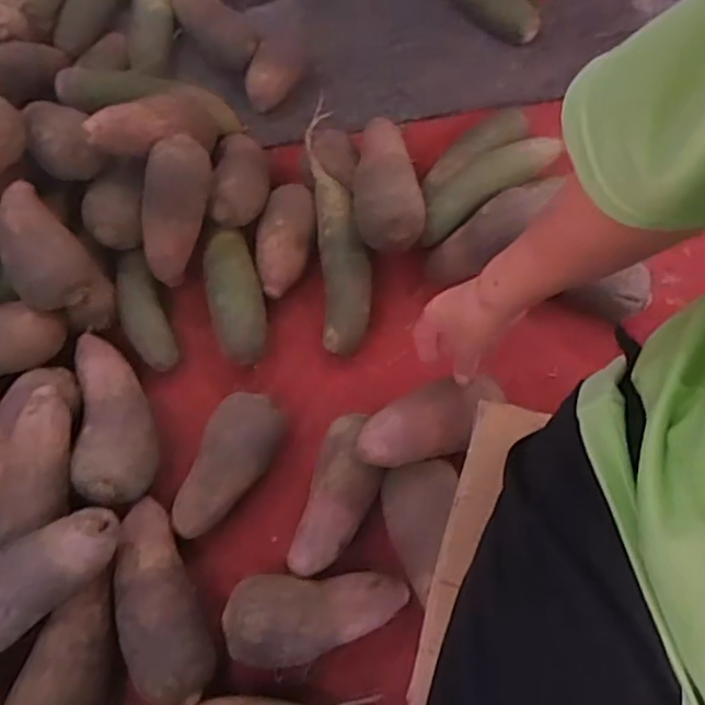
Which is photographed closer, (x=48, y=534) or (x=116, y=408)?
(x=48, y=534)

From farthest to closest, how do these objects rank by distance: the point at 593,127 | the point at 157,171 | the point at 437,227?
the point at 437,227
the point at 157,171
the point at 593,127

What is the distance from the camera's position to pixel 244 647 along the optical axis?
1.882 feet

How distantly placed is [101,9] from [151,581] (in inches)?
28.00

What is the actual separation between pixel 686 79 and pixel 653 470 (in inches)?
6.43

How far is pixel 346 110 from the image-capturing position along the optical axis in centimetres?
84.4

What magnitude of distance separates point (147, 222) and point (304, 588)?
1.263 ft

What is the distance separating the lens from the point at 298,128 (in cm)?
84.1

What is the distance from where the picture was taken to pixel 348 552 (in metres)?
0.639

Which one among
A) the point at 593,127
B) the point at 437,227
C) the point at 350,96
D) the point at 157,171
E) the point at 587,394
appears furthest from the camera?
the point at 350,96

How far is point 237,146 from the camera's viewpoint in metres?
0.746

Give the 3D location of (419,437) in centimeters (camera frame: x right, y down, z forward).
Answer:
(6.1, 7.7, 58.8)

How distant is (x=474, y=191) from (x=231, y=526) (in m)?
0.442

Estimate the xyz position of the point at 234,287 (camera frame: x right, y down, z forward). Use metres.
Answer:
(-0.129, -0.071, 0.709)

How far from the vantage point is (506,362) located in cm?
74.7

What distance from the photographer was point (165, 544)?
627mm

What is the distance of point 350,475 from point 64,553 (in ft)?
0.841

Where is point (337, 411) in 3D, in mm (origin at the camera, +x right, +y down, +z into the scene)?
(-17, 66, 728)

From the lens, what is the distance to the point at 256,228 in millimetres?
732

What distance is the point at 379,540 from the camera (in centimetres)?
65.0

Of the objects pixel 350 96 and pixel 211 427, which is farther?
pixel 350 96

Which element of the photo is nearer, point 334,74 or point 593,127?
point 593,127

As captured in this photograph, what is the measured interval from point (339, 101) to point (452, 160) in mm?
182
